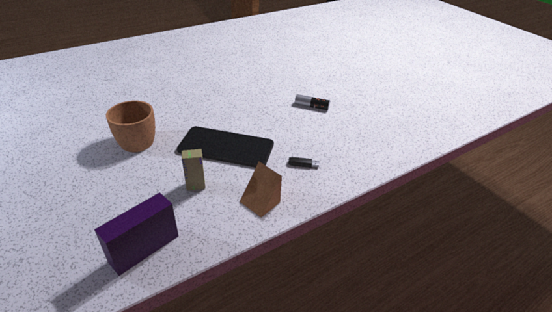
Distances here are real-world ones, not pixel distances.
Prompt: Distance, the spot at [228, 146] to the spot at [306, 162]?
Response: 13.9 centimetres.

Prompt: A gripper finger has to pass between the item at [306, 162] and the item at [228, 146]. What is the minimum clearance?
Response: 3.4 centimetres.

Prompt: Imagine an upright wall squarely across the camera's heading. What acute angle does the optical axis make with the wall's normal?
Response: 40 degrees.

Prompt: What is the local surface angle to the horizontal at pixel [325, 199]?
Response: 0 degrees.

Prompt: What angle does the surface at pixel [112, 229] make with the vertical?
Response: 90 degrees.

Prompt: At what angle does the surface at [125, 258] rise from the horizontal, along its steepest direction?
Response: 90 degrees.

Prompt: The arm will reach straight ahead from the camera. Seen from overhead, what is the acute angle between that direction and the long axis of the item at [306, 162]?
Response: 85 degrees.

